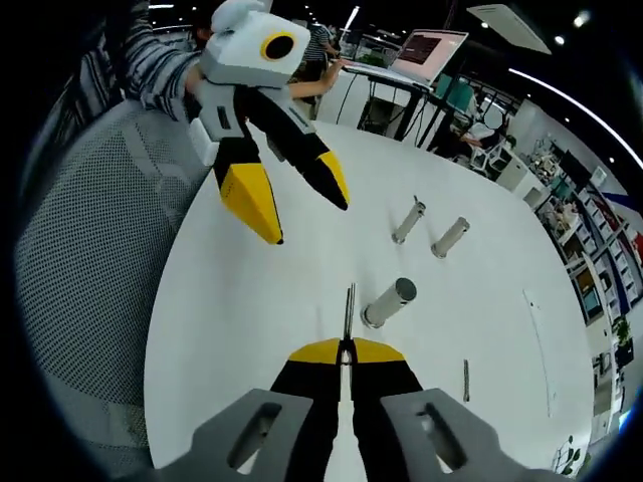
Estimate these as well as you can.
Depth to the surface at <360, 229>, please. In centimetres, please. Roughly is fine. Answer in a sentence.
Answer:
The z-distance from the camera to the surface at <360, 229> is 26 cm.
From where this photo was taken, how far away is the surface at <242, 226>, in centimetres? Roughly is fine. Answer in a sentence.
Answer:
The estimated depth of the surface at <242, 226> from the camera is 22 cm.
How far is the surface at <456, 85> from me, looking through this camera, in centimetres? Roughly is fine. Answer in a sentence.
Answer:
The surface at <456, 85> sits 108 cm from the camera.
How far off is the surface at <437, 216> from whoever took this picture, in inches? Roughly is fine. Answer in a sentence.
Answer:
The depth of the surface at <437, 216> is 13 in.
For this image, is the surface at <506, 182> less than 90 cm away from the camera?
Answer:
No.
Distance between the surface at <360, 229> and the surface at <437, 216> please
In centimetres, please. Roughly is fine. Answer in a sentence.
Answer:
The 3D distance between the surface at <360, 229> and the surface at <437, 216> comes to 16 cm.
